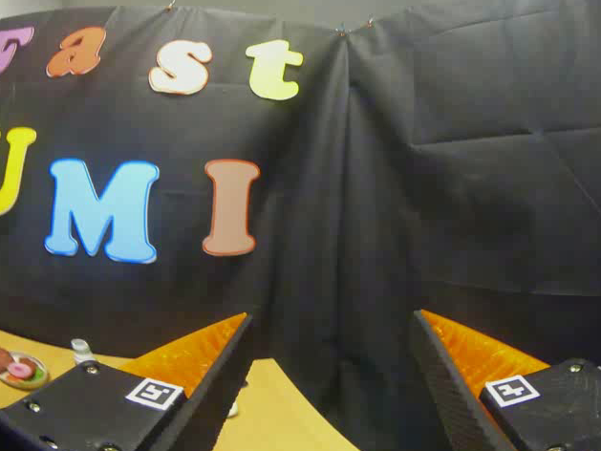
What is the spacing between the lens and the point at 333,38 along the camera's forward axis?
4.024ft

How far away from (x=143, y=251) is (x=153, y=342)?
333 millimetres

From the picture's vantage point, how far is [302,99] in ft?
3.865

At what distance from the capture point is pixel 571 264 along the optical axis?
1.598ft

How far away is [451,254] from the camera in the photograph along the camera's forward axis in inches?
30.24

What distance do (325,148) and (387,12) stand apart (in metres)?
0.897

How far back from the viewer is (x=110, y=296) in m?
0.828

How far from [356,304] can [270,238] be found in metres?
0.398

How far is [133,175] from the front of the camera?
0.906 meters

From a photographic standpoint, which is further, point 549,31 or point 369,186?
point 369,186

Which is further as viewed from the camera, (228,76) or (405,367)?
(228,76)

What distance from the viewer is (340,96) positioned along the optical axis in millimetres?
1193

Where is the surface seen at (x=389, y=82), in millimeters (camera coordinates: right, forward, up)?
(319, 1006, 600)

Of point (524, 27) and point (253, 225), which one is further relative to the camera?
point (253, 225)

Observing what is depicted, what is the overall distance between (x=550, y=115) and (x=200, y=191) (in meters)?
1.050

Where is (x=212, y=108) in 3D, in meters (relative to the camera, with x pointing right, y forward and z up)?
(-0.329, 1.029, 0.473)

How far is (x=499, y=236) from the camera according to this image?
652 mm

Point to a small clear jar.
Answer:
[82, 351]
